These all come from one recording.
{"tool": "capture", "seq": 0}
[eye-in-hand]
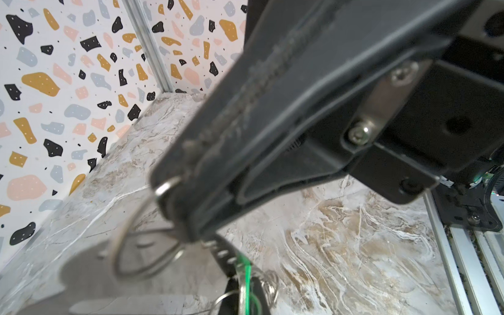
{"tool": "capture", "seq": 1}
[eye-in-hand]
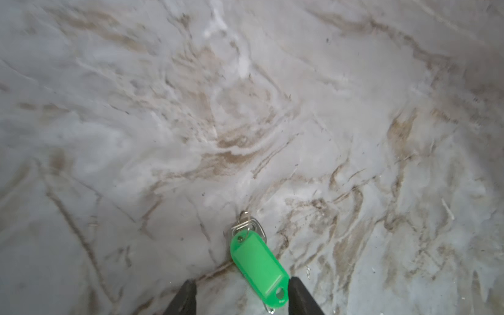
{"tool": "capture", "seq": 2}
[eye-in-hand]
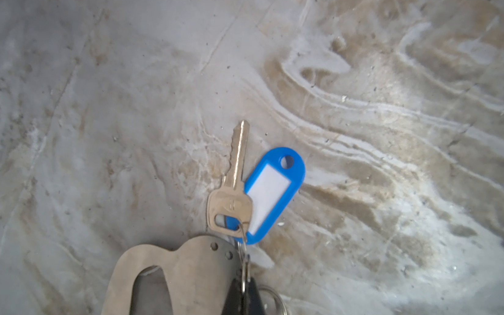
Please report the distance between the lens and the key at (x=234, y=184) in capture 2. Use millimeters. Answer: The depth is 105 mm.
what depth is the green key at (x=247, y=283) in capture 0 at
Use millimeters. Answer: About 83 mm from the camera.
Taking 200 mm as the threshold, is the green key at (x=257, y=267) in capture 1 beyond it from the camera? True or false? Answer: false
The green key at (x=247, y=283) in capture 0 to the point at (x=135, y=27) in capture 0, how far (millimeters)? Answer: Approximately 787 mm.
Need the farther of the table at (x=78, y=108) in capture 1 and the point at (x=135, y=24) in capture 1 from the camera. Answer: The point at (x=135, y=24) in capture 1 is farther.
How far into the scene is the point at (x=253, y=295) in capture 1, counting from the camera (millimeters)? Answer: Depth: 121 mm.
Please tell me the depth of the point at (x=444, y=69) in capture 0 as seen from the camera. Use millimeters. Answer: About 67 mm from the camera.
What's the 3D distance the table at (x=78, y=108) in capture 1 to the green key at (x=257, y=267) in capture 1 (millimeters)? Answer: 151 mm or so.
